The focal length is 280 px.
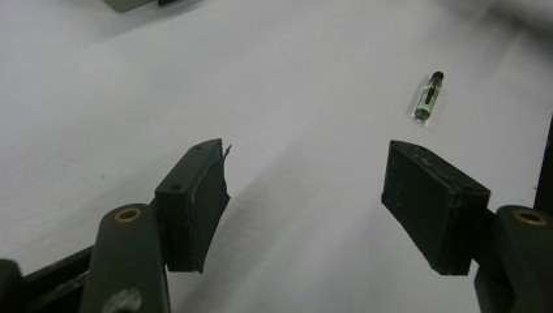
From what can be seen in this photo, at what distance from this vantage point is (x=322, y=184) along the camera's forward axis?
0.152m

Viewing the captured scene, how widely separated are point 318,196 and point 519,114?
0.651 ft

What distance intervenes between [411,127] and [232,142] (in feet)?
0.396

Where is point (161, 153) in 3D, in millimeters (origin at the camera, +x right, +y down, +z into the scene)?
(-56, -2, 138)

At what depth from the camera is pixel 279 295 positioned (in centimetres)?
12.0

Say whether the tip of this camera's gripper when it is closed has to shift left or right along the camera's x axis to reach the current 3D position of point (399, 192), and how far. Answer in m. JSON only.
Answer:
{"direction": "right", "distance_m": 0.030}

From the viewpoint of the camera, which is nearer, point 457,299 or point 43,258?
point 43,258

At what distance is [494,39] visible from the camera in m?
0.275

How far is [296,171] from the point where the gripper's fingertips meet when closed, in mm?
41

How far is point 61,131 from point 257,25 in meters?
0.139

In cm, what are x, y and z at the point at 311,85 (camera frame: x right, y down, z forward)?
(2.3, -4.7, 18.6)

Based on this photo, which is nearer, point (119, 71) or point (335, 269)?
point (335, 269)

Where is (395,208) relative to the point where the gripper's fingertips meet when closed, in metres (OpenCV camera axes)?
(0.030, 0.015, -0.018)

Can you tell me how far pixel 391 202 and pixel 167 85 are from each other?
0.430 feet

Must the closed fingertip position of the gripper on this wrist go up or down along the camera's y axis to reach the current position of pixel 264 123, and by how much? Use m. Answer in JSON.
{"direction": "up", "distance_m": 0.021}

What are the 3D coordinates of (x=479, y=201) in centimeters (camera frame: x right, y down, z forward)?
(4.8, 1.1, 6.6)

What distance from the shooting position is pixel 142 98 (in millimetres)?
151

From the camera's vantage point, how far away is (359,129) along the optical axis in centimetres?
17.7

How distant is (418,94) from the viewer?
8.19 inches

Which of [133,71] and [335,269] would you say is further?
[133,71]

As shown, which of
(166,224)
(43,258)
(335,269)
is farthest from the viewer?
(335,269)

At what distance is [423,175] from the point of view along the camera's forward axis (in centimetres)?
7.8

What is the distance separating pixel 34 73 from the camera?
0.143 meters

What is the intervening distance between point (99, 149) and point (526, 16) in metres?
0.435

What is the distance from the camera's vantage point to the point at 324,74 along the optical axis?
0.194 metres

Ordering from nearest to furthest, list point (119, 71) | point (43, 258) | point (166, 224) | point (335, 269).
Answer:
point (166, 224) → point (43, 258) → point (335, 269) → point (119, 71)
